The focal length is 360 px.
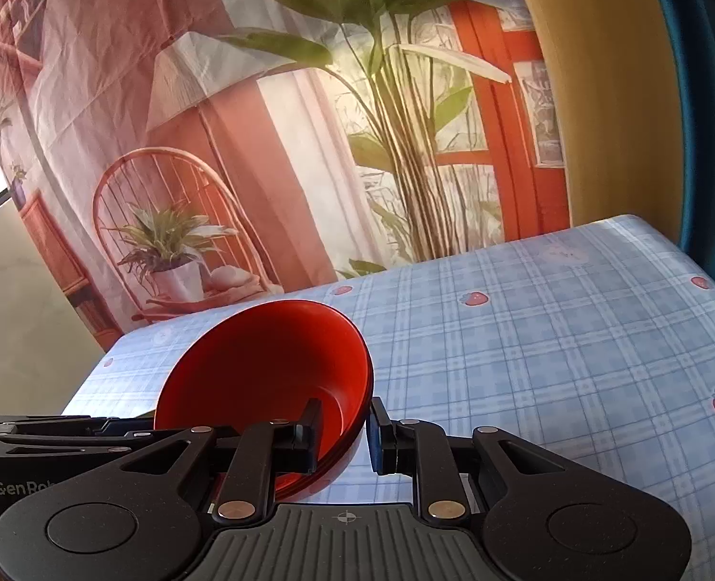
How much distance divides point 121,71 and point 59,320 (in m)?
0.924

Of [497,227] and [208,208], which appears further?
[208,208]

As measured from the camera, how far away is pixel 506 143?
433 millimetres

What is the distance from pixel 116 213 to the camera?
625mm

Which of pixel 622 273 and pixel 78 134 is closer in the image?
pixel 622 273

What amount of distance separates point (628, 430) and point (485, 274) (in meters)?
0.252

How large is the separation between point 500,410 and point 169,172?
61.8 cm

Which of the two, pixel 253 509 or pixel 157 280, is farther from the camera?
pixel 157 280

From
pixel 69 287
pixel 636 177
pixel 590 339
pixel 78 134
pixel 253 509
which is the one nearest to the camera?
pixel 253 509

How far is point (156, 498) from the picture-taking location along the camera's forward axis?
2.01 inches

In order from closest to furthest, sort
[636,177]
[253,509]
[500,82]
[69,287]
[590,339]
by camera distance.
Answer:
[253,509]
[590,339]
[500,82]
[636,177]
[69,287]

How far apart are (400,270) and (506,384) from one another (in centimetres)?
25.5

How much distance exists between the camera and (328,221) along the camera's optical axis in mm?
572

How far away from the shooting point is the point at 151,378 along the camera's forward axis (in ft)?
1.469

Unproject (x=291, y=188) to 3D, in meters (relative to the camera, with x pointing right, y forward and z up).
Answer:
(-0.104, 0.549, 0.163)

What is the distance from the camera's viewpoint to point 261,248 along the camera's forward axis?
0.625 meters

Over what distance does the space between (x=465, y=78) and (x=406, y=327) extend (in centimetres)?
33.4

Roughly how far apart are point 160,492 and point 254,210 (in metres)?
0.573

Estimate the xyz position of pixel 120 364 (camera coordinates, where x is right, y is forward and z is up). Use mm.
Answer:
(-420, 526, -123)

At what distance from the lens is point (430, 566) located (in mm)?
40

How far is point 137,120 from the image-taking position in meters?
0.502

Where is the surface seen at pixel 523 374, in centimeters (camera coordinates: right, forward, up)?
(13.8, 26.7, -6.6)

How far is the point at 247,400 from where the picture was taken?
188 mm
